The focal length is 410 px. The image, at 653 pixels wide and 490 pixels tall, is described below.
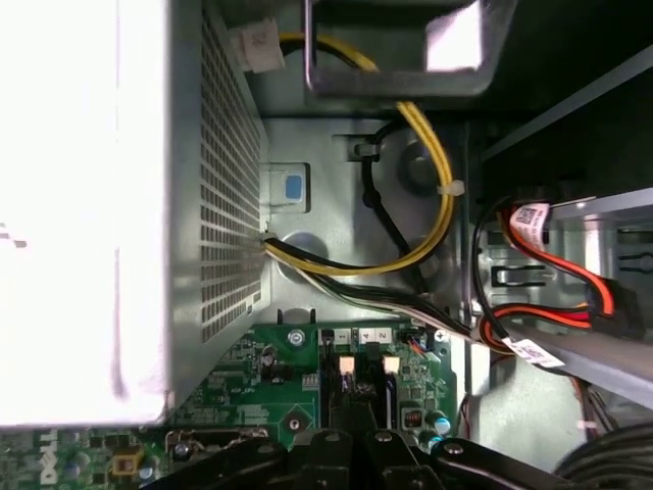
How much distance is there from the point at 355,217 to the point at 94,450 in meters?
0.176

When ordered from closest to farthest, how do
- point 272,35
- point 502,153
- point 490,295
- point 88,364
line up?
point 88,364 < point 272,35 < point 502,153 < point 490,295

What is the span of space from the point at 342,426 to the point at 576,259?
6.55 inches

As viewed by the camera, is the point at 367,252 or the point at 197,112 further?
the point at 367,252

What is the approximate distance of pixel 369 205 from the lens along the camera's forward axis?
21.5cm

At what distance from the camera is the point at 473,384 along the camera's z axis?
0.210 metres

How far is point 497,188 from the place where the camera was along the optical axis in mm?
192

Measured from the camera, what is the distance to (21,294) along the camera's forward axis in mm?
61

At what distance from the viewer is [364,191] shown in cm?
21.5

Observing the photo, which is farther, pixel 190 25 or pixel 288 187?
pixel 288 187

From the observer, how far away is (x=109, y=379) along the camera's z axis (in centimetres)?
6.1

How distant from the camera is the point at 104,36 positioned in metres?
0.061

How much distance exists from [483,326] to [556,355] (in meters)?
0.049

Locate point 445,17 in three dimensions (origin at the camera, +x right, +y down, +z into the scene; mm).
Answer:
(21, -40, 69)

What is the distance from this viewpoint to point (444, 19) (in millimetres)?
69

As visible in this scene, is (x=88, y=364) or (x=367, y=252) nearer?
(x=88, y=364)

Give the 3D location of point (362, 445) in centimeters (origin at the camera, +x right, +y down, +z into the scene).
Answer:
(1.0, 5.2, 10.7)

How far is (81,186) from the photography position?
0.200 feet

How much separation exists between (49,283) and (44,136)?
0.022 metres

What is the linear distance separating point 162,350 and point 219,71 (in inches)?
2.74

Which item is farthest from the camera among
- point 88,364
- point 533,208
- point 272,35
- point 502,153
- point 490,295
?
point 490,295

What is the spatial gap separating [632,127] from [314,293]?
0.148m

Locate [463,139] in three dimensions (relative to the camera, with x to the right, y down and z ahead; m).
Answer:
(0.073, -0.059, 0.213)
